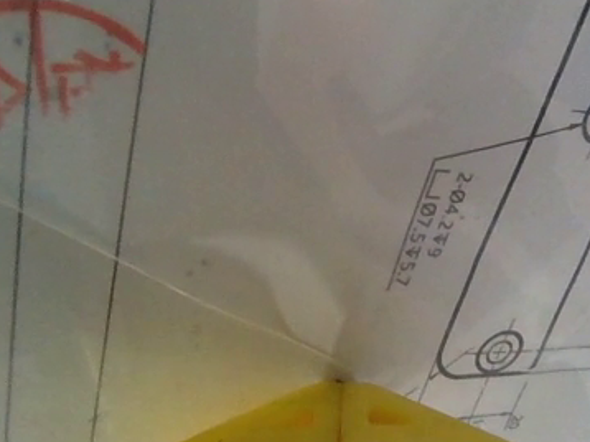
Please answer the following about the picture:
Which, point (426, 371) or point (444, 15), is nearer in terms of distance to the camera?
point (444, 15)

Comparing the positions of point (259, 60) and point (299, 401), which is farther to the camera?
point (299, 401)

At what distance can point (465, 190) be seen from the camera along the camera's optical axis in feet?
0.260

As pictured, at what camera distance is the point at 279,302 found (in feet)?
0.263

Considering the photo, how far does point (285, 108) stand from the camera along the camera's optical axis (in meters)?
0.068

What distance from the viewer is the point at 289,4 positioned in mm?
63

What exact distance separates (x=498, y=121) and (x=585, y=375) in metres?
0.054

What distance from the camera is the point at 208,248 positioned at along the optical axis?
2.90 inches

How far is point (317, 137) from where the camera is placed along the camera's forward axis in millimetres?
70

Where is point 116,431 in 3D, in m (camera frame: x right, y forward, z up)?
(-0.022, 0.085, -0.026)

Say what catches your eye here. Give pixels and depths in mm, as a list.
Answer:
- drawing sheet (295, 111): 68 mm

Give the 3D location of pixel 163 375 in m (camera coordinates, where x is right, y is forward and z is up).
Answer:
(-0.016, 0.082, -0.019)

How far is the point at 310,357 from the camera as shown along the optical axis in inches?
3.39

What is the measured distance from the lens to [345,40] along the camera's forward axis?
0.216 feet
